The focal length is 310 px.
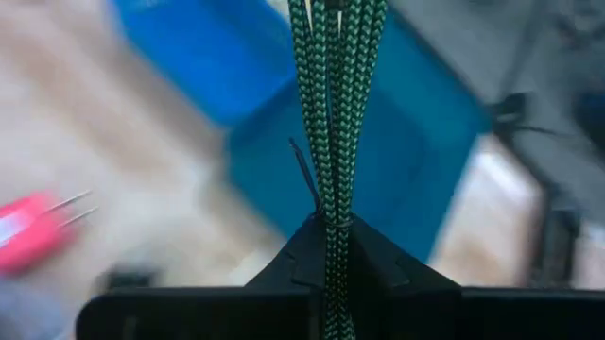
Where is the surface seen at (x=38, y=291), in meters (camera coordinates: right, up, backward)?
(-0.165, -0.074, -0.189)

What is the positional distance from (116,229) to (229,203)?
0.274ft

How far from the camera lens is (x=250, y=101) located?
29.9 centimetres

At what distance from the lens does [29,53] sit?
232 mm

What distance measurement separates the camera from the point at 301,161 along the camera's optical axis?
30.3cm

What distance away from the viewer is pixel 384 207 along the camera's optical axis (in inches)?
12.96

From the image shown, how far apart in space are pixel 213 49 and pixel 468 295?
1.042 feet

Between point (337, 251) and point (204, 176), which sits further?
point (204, 176)

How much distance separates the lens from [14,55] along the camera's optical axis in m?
0.227

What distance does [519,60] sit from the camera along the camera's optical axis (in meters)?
2.278

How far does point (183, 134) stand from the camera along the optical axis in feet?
0.861

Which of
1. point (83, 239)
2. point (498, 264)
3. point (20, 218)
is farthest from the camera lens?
point (498, 264)

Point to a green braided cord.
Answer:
(336, 105)

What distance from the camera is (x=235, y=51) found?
312mm

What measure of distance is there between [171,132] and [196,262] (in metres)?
0.109

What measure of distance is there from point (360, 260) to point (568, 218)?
0.532 meters

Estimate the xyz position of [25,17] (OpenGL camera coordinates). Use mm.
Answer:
(-219, 122, -239)

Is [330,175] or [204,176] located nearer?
[330,175]
